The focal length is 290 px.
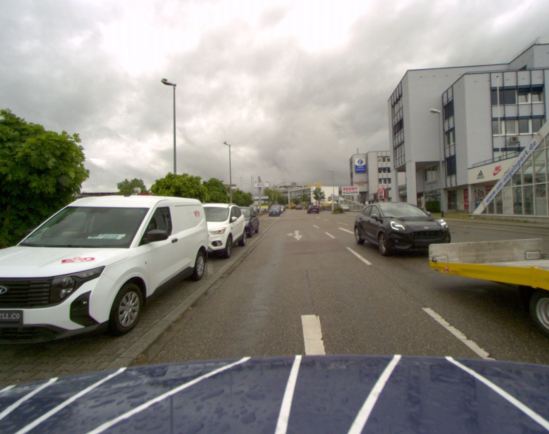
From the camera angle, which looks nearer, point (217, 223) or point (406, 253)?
point (406, 253)

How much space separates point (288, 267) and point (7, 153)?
244 inches

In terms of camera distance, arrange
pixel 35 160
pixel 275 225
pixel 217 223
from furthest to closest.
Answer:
pixel 275 225 → pixel 217 223 → pixel 35 160

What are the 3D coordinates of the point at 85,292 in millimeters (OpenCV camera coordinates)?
(-2018, 807, 3389)

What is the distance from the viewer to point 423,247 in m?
7.13

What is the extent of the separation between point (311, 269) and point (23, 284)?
5.55 m

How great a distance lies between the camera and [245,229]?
38.7 ft

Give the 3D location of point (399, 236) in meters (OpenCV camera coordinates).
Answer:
(3.29, 0.50, 7.39)

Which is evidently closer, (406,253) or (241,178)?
(406,253)

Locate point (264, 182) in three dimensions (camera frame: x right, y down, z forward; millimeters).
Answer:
(-1476, -6152, 52550)

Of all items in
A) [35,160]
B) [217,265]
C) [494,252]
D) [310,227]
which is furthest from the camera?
[310,227]

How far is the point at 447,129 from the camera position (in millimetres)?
31500

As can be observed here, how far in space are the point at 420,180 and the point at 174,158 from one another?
3659 centimetres

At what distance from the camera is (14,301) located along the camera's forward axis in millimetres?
3067

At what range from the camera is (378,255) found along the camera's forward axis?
28.8 ft

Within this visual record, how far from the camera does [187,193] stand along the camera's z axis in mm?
13215

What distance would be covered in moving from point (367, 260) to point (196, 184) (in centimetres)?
859

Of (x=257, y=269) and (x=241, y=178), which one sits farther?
(x=241, y=178)

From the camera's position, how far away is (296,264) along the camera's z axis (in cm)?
829

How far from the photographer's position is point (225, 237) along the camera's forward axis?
876 cm

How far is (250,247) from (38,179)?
729 centimetres

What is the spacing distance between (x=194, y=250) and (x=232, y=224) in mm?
3601

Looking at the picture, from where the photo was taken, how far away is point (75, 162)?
6.54 m
